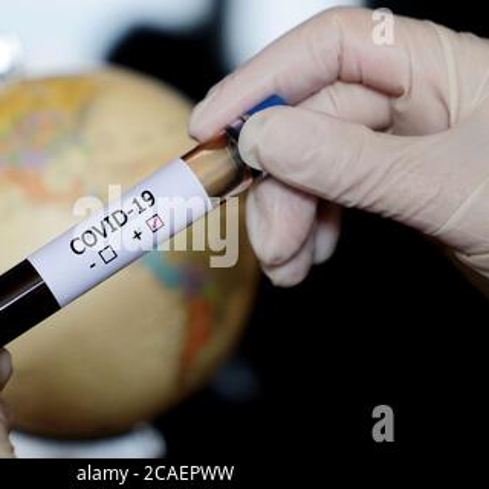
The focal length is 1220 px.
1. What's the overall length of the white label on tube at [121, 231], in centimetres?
Looks like 4.5 cm.
